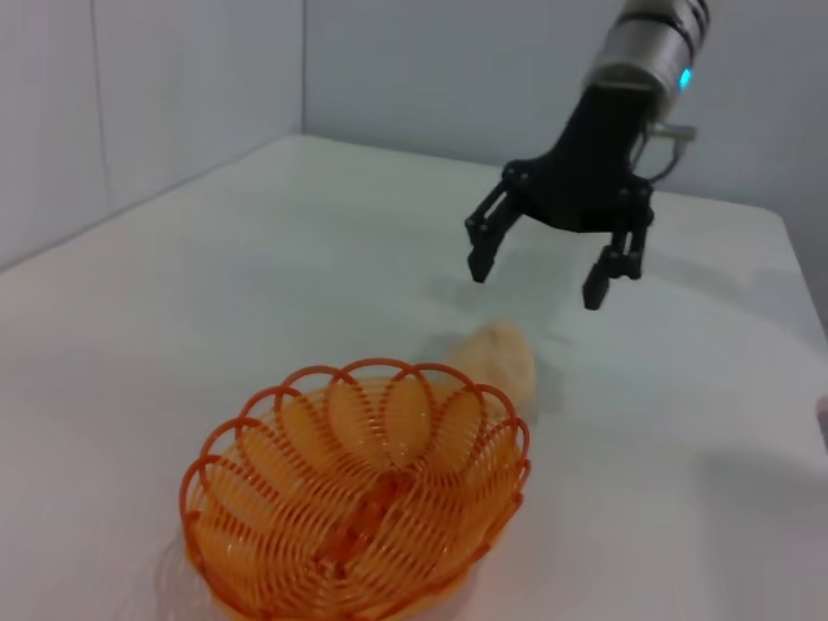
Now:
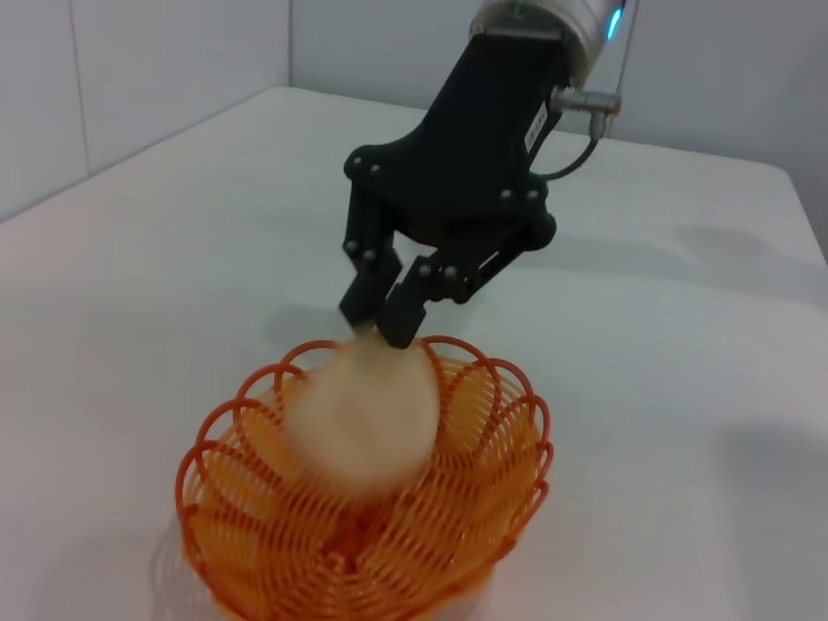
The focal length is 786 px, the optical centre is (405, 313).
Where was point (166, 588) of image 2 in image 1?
[169, 592]
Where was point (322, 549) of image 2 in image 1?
[314, 556]
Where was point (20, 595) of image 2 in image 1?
[35, 596]
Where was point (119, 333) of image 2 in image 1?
[134, 360]
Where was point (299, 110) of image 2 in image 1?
[311, 155]
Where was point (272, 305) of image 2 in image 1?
[277, 337]
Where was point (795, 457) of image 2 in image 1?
[770, 482]
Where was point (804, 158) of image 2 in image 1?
[797, 202]
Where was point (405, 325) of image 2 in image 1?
moved
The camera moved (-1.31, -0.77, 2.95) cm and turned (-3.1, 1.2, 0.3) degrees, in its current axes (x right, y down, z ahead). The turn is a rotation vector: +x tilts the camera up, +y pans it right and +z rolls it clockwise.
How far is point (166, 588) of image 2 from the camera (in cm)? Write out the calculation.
Match in image 1: (169, 592)
Lens distortion: small
Without the rotation = (169, 592) rotated by (3.1, -1.2, -0.3) degrees = (157, 548)
Shift in y = 548 − 588 = -40 px
Pixels from centre = 548 − 313 = 235 px
Depth = (focal length × move down − pixels from centre × move ahead) / shift = (786 × (-0.77) − 235 × 2.95) / (-40) = (-605.22 − 693.25) / (-40) = -1298.47 / (-40) = 32.5 cm
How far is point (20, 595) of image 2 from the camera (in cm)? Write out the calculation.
Match in image 1: (35, 596)
Lens distortion: small
Without the rotation = (35, 596) rotated by (3.1, -1.2, -0.3) degrees = (23, 553)
Shift in y = 553 − 595 = -42 px
Pixels from centre = 553 − 313 = 240 px
Depth = (focal length × move down − pixels from centre × move ahead) / shift = (786 × (-0.77) − 240 × 2.95) / (-42) = (-605.22 − 708) / (-42) = -1313.22 / (-42) = 31.3 cm
